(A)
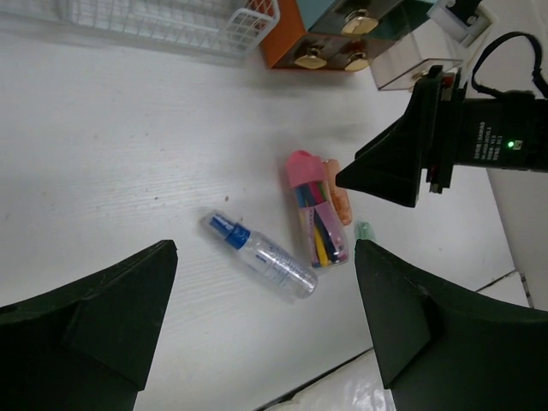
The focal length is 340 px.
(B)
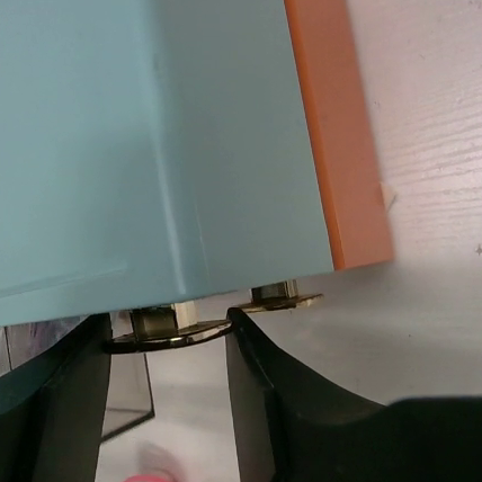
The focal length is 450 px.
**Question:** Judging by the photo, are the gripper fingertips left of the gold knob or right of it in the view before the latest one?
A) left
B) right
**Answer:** A

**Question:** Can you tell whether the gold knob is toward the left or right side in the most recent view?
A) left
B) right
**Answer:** A

